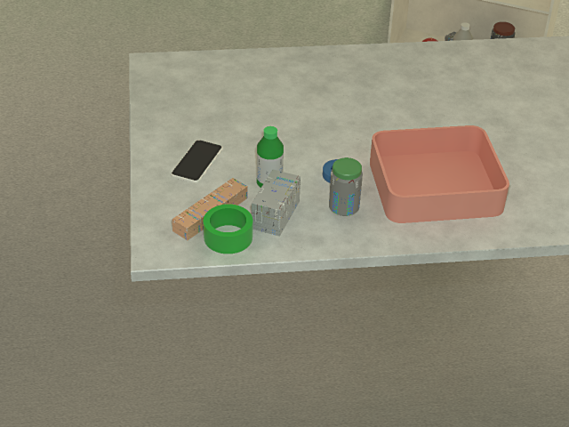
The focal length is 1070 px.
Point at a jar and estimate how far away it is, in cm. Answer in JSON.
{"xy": [345, 187], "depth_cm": 223.4}
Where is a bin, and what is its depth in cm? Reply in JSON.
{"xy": [436, 173], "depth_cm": 240.8}
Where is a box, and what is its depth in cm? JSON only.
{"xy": [197, 211], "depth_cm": 224.0}
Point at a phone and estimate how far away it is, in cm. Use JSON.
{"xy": [196, 161], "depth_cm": 241.2}
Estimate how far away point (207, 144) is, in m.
2.460
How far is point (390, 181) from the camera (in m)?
2.385
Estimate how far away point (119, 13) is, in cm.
449.5
